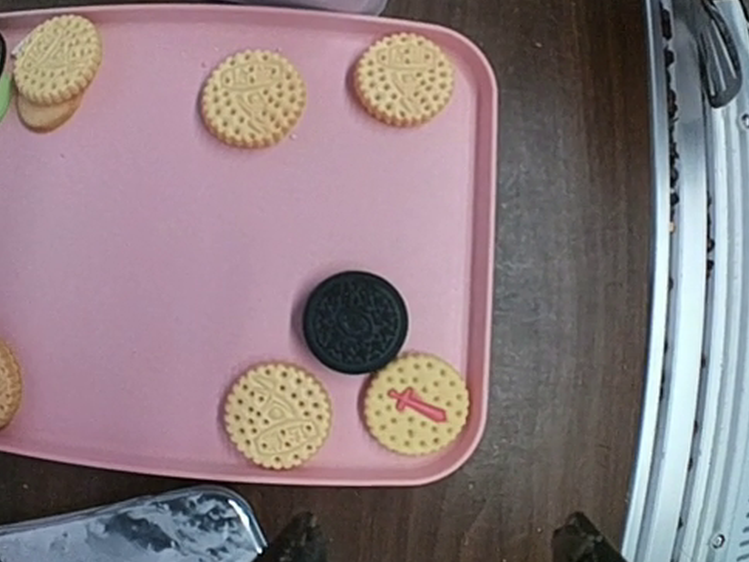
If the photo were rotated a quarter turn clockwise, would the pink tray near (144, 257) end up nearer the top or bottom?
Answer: Top
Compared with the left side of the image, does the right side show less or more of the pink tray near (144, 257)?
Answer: Less
